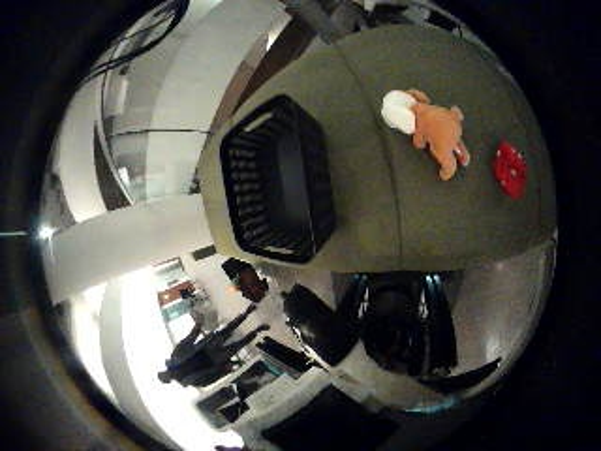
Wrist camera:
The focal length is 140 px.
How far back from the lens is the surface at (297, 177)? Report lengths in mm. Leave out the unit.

414

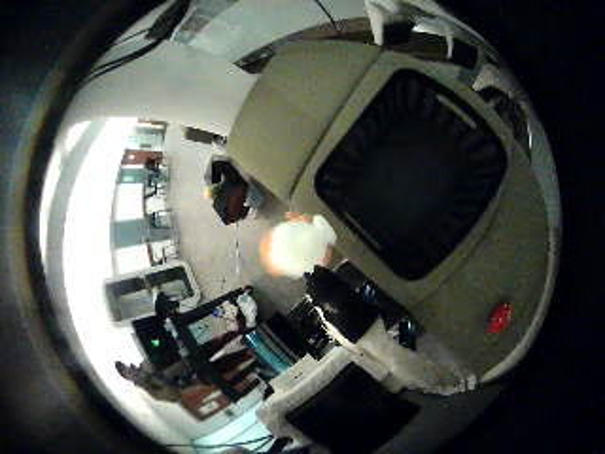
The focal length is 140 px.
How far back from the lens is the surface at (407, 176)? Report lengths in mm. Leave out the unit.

299

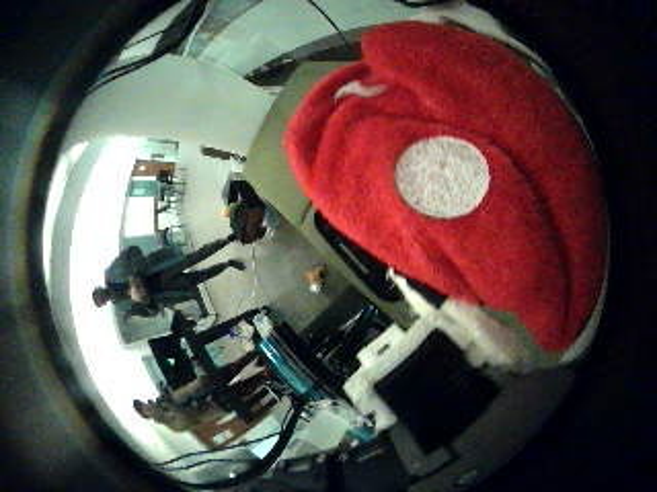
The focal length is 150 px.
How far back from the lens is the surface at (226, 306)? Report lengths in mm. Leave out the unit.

2261

